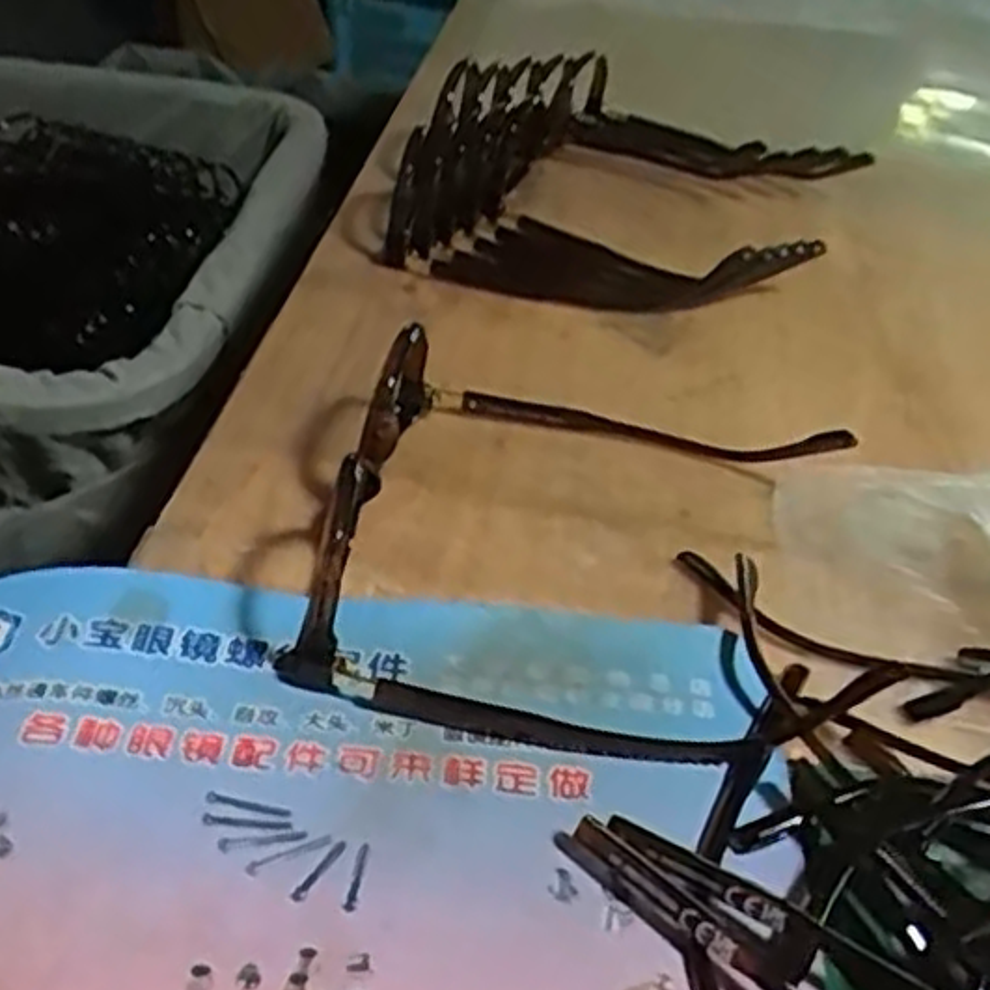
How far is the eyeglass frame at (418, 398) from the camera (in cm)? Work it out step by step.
Endpoints: (299, 631), (746, 742)
Physical size ≈ 13.7 cm
Size in the image = √((746 − 299)² + (742 − 631)²) = 461 px
Focal length ≈ 1120 px
Depth = focal length × physical size / size in the image = 1120 × 13.7 / 461 = 33.3 cm
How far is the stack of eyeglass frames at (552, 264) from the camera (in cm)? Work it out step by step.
Endpoints: (402, 150), (824, 243)
Physical size ≈ 20.0 cm
Size in the image = √((824 − 402)² + (243 − 150)²) = 432 px
Depth = focal length × physical size / size in the image = 1120 × 20.0 / 432 = 51.9 cm
